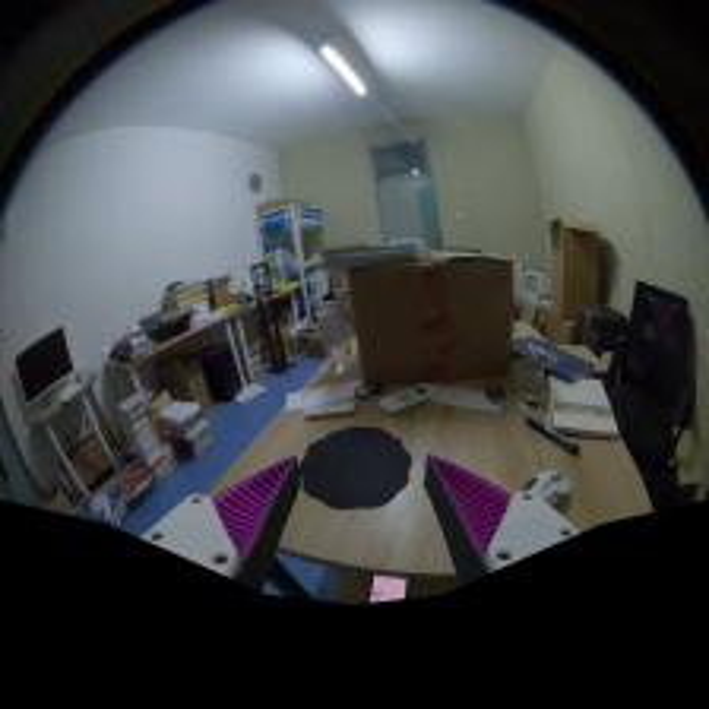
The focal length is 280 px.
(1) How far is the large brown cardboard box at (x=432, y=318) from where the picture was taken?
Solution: 66 cm
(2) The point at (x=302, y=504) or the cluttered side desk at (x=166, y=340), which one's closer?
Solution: The point at (x=302, y=504)
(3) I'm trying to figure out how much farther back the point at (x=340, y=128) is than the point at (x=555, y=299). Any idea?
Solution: 128 cm
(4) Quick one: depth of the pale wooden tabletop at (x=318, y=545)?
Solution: 32 cm
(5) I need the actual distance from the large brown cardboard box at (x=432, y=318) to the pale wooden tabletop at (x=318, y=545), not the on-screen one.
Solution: 55 cm
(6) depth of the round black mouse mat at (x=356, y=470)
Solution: 46 cm
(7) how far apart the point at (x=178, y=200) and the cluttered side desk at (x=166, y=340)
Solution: 155 cm
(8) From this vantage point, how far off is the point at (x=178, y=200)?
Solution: 207 cm
